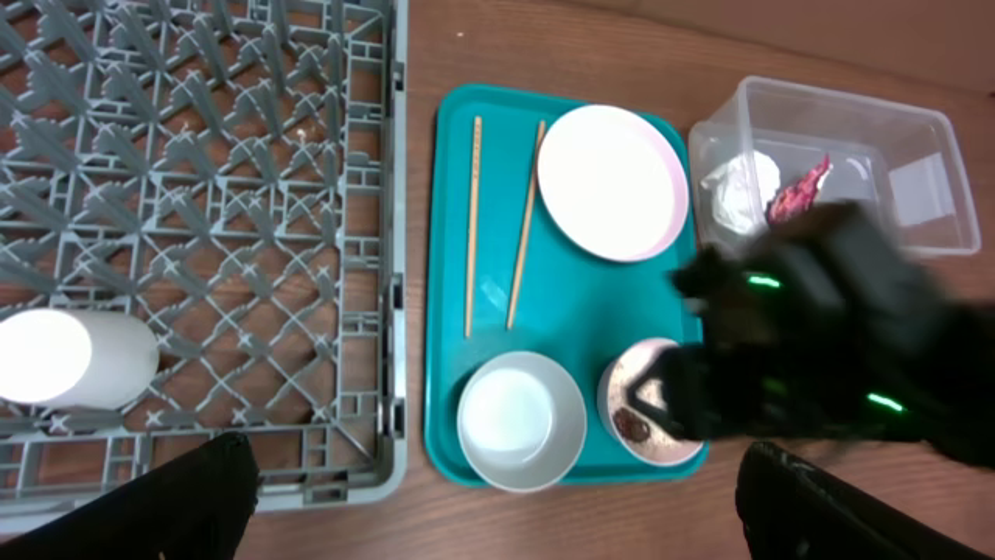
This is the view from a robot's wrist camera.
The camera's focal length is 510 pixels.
Operator: How far should you strafe to line up with the white cup @ (78, 355)?
a: 26 cm to the left b: 26 cm to the right
Robot: a: 26 cm to the left
Operator: How far should the end effector advance along its axis to be level with the white cup @ (78, 355)?
a: 35 cm b: 19 cm
Robot: b: 19 cm
